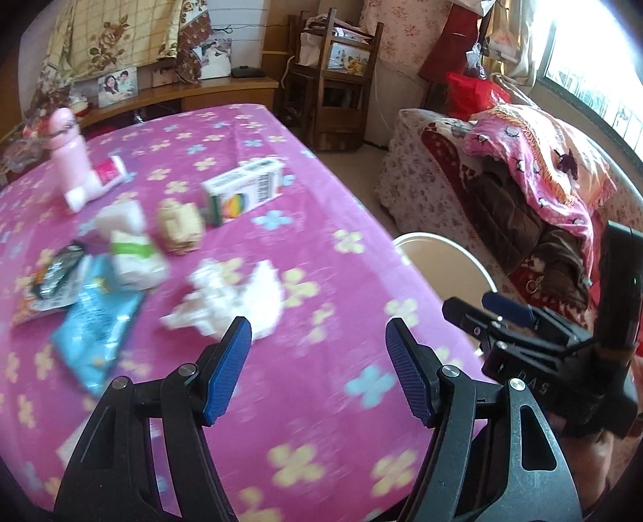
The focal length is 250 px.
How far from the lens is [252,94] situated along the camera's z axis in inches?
44.55

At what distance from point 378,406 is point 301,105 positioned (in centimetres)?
160.2

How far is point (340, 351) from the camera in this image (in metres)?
0.205

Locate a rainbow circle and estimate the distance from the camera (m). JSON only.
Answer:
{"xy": [234, 205], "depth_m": 0.274}

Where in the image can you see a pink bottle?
[70, 153]

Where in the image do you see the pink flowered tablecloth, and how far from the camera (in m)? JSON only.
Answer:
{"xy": [306, 402], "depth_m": 0.172}

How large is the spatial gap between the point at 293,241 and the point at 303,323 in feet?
0.330

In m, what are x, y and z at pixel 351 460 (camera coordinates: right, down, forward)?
(0.025, 0.152, 0.144)

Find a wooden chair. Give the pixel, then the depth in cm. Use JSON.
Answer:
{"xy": [340, 120], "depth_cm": 128.5}

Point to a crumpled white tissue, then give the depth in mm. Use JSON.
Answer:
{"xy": [229, 297], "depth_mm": 185}

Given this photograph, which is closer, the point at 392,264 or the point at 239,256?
the point at 239,256

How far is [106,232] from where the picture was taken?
21.4 centimetres

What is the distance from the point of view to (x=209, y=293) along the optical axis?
0.580ft

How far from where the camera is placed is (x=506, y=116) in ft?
1.625

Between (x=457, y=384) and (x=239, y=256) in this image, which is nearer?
(x=457, y=384)

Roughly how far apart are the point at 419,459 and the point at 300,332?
159 mm

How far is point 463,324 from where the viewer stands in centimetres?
14.4

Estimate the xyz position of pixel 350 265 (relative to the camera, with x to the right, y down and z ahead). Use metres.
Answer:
(0.036, 0.003, 0.272)

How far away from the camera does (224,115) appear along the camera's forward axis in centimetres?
53.7

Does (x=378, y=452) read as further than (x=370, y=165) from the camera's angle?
No

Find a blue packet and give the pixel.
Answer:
(101,317)

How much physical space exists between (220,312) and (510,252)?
68.6cm

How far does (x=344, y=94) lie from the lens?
1.315 m
